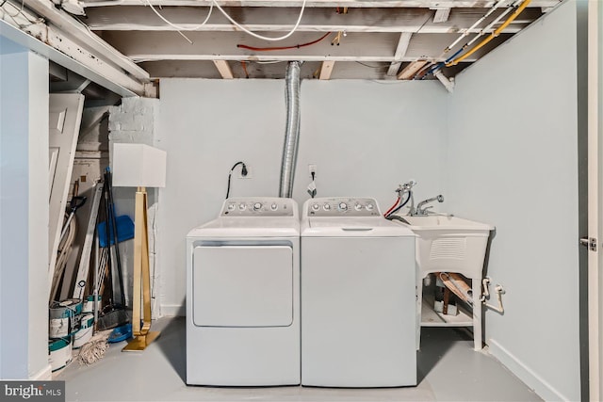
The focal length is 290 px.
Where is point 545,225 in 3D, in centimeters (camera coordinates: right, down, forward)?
(138, 14, 162)

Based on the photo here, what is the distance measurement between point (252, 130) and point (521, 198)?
2158 millimetres

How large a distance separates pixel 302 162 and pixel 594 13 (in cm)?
201

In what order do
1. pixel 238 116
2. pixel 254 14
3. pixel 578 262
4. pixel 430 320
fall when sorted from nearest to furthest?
pixel 578 262, pixel 254 14, pixel 430 320, pixel 238 116

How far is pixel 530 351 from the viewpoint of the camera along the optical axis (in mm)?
1717

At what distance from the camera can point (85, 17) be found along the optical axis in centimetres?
177

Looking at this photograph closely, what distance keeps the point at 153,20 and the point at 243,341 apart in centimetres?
206

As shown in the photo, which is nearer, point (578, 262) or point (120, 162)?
point (578, 262)

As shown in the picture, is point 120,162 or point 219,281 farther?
point 120,162

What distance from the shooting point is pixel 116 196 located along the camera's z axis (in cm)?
264

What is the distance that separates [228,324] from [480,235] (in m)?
1.80

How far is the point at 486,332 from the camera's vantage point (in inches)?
84.5

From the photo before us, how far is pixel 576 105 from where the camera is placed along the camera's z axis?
144 centimetres

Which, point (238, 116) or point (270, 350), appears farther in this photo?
point (238, 116)

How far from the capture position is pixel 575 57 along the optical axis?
4.71ft

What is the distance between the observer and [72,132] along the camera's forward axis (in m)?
2.33

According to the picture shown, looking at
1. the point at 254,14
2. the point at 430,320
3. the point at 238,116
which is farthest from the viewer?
the point at 238,116

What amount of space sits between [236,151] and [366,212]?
52.8 inches

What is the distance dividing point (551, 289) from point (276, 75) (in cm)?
265

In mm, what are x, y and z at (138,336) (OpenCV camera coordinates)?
(-1241, 1036, 2193)

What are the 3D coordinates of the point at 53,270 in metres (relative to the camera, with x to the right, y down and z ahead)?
(-1.82, 0.51, 2.10)

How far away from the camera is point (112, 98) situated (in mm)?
2727

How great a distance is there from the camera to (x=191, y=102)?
2707mm
